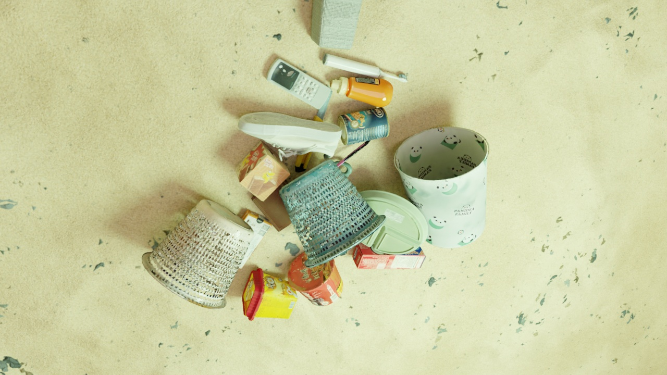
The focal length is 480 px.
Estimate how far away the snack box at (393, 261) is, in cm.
138.3
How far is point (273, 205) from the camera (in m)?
1.199
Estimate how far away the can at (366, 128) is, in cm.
116.5
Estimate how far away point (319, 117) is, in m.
1.158
